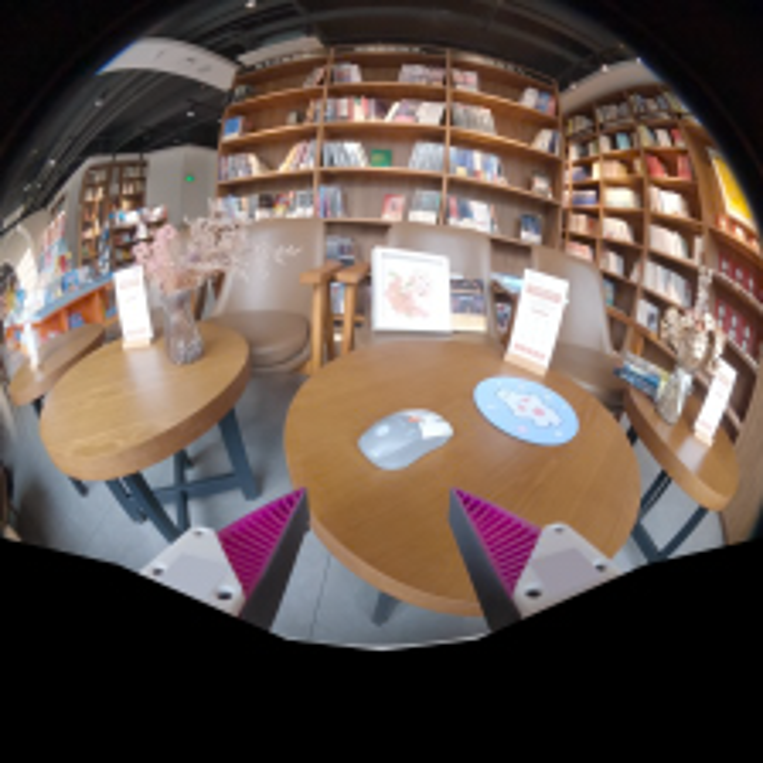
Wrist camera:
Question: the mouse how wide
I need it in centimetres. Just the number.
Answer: 5.8

